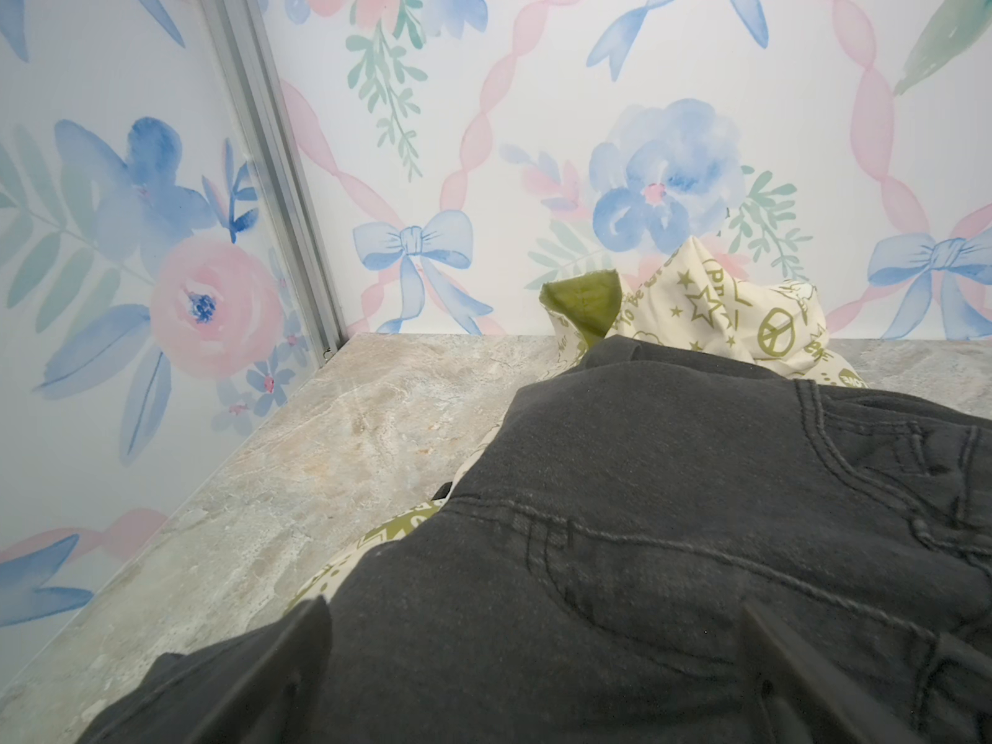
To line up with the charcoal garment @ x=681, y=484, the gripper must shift right.
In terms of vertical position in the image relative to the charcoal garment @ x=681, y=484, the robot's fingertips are further down.
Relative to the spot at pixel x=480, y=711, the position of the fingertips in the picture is higher.
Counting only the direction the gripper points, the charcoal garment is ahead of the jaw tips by 6.7 cm.
